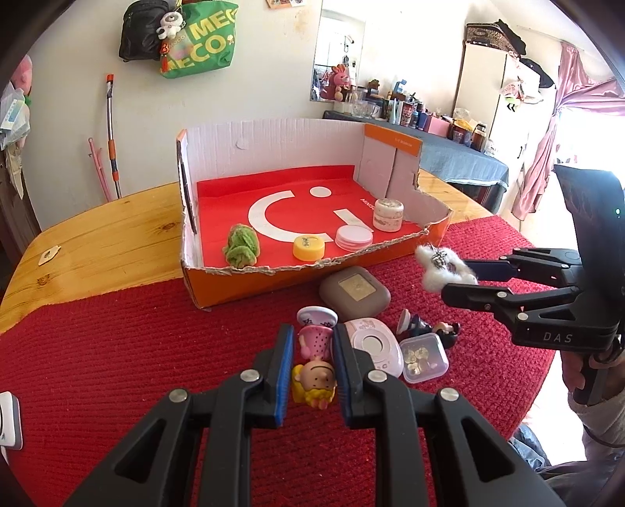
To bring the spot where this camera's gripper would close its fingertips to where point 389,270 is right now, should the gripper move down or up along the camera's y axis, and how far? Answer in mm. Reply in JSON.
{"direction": "up", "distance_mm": 35}

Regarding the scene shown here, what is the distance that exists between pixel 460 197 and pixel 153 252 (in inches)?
23.11

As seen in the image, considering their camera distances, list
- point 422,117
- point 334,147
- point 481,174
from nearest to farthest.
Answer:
point 334,147, point 481,174, point 422,117

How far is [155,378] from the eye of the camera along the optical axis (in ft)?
0.423

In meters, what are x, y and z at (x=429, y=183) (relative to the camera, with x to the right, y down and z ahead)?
(0.275, -0.207, 0.491)

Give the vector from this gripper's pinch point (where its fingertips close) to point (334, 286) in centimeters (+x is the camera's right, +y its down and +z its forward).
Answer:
(1.7, -2.2, 5.5)

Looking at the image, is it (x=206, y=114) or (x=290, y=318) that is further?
(x=206, y=114)

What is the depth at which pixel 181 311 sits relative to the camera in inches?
6.81

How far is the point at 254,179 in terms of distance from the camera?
1.062 feet

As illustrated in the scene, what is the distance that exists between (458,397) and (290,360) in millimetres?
69

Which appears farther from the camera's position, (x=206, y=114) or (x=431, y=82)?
(x=431, y=82)

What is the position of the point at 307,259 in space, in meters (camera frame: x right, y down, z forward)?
(-0.005, -0.011, 0.218)

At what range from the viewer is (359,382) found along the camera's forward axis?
0.249ft

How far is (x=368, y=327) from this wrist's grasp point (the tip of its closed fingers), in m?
0.044

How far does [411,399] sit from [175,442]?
73 mm

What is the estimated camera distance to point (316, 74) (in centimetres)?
98.3

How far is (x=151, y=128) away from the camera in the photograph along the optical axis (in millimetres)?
813

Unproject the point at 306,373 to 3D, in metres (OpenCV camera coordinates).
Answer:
(-0.003, 0.045, 0.099)

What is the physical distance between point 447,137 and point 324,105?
85.4 centimetres

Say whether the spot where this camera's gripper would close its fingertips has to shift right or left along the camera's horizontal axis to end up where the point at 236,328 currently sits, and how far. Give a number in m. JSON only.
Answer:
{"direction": "left", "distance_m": 0.056}

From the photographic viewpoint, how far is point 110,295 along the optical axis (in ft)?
0.561

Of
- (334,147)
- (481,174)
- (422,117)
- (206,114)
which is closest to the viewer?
(334,147)

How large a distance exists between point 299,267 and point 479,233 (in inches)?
13.14

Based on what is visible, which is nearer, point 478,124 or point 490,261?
point 490,261

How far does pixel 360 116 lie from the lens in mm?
1073

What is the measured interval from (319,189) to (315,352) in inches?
11.52

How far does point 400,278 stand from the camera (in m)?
0.226
